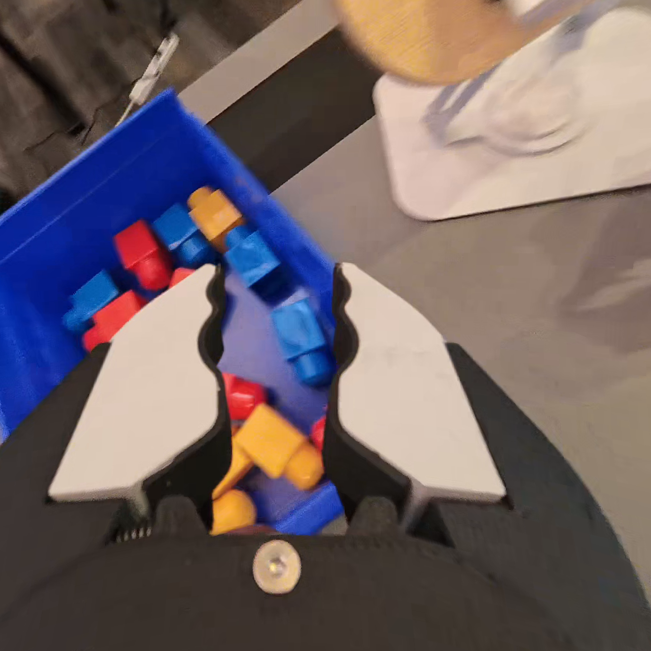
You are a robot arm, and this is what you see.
The range from the camera to the spot at pixel (31, 230) is 26.7cm.
Of the spot at pixel (473, 411) and the spot at pixel (178, 222), the more distant from the viewpoint is the spot at pixel (178, 222).
The camera sees the spot at pixel (80, 18) at a depth of 158.4cm.
Along the camera's viewing axis, the spot at pixel (367, 309) is 10.5cm out.
The real-world distance between the spot at pixel (178, 222) and the spot at pixel (367, 309) is approximately 25.9cm.
The straight-line distance between the spot at pixel (620, 411) and the spot at pixel (80, 18) is 241.0cm.
